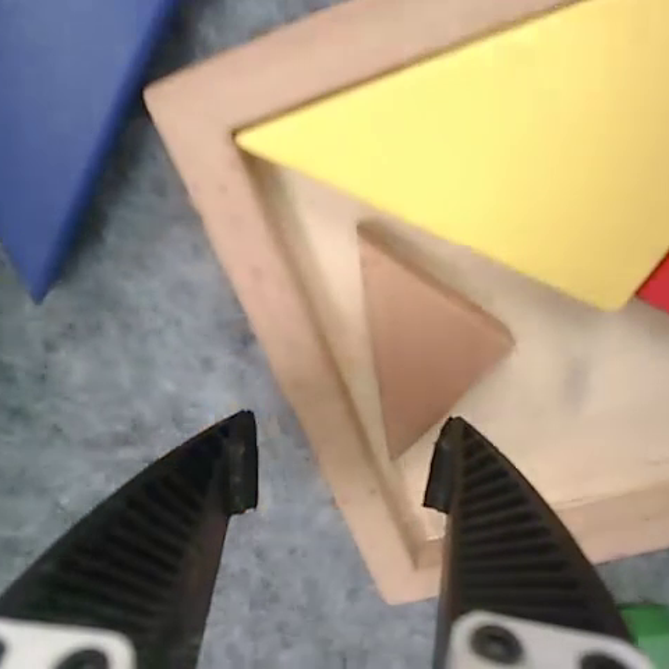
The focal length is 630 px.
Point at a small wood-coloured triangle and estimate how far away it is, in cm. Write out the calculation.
Pixel: (418, 336)
Endpoints: (373, 343), (501, 325)
Span in the image = sqrt((501 - 373)^2 + (343 - 325)^2) = 129 px
True span ≈ 2.3 cm
Distance = focal length * true span / span in the image = 630 * 2.3 / 129 = 11.2 cm
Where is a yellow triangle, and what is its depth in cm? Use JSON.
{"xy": [544, 140], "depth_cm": 9.2}
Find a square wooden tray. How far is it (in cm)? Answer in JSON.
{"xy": [252, 237], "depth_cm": 10.1}
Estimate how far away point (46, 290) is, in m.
0.107
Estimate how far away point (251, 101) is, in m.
0.091
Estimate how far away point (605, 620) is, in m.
0.078
